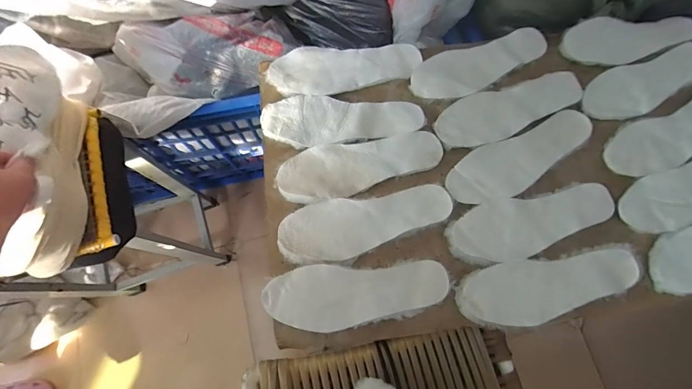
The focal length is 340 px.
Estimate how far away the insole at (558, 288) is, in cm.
49.2
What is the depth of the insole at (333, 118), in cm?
55.4
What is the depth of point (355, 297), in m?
0.479
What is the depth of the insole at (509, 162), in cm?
53.5
